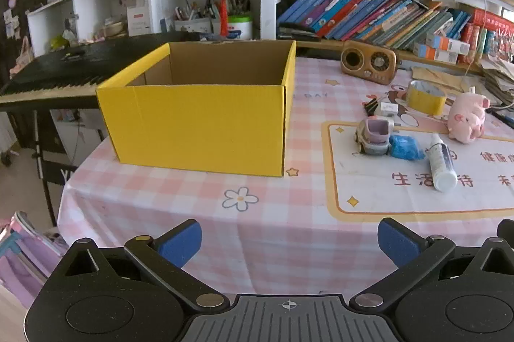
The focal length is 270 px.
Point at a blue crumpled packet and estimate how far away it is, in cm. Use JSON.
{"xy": [405, 147], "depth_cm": 36.1}
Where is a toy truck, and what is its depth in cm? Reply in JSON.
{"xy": [375, 137], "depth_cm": 35.2}
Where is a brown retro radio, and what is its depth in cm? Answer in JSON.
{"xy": [370, 61], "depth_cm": 58.5}
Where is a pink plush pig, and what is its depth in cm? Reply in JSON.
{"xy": [468, 118], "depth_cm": 39.0}
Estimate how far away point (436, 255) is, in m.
0.077
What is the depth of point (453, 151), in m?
0.393
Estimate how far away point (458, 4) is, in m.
0.715
